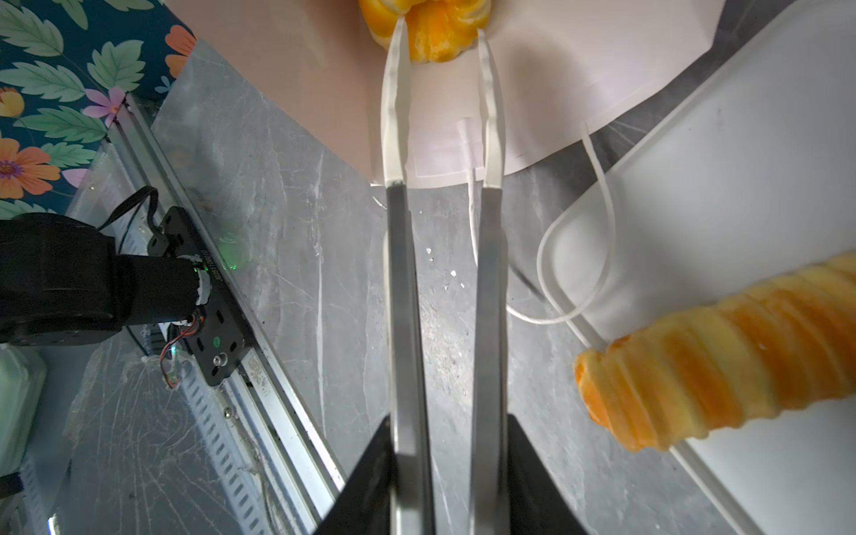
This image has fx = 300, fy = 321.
Say the twisted roll is blown leftward. Does it drift toward the middle or the edge of the image?
=> the middle
Which side of the frame should the arm head for if it wants to touch the twisted roll: right or left?
=> right
